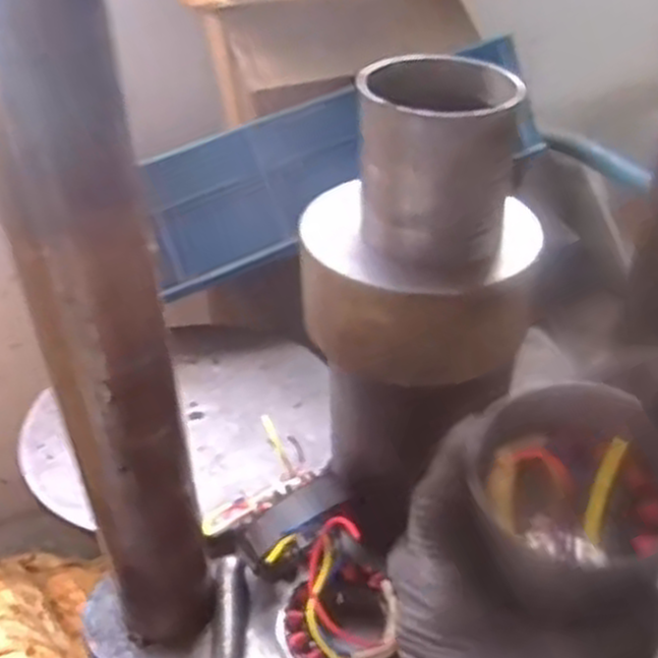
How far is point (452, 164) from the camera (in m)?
0.439
